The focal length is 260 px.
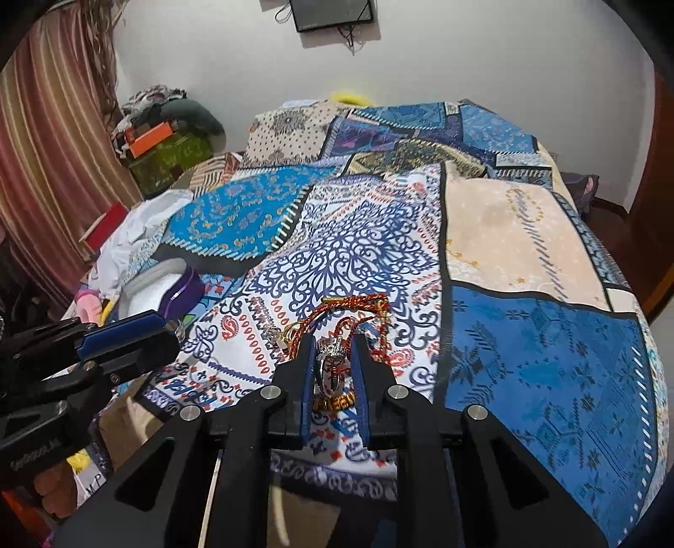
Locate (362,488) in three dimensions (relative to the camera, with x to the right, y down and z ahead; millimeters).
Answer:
(13, 80, 75)

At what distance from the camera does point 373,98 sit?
1144 millimetres

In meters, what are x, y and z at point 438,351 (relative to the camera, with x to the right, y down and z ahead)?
(0.058, 0.038, 0.124)

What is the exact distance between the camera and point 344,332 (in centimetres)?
14.3

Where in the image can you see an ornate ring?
(333,367)

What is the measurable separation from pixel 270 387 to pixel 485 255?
0.187 metres

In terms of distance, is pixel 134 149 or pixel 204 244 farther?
pixel 134 149

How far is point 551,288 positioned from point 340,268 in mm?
162

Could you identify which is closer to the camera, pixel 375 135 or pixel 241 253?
pixel 241 253

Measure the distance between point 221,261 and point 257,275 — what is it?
0.115 meters

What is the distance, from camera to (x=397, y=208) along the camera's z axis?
0.663 ft

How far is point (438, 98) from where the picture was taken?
103.7 cm

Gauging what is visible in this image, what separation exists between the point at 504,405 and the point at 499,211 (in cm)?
19.9

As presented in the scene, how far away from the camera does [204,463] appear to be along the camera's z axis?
54mm

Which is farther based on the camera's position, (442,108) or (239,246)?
(442,108)

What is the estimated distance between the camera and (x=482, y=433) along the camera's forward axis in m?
0.055

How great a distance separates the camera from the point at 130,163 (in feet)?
3.960

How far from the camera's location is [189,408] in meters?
0.065
